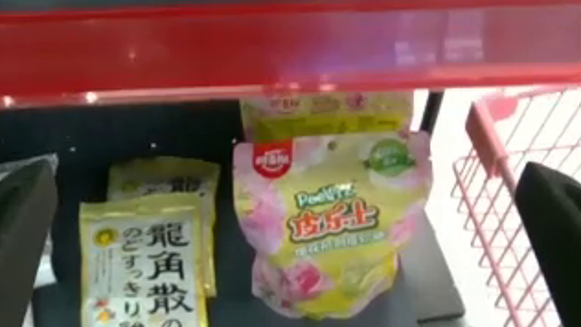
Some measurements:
real distance the pink-green bag seen at (335, 221) to the yellow bag seen at (148, 285) - 205 mm
camera-to-yellow bag seen at (148, 285) distance - 593 mm
the pink-green bag seen at (335, 221) observed depth - 534 mm
range to the spot at pixel (477, 11) - 267 mm
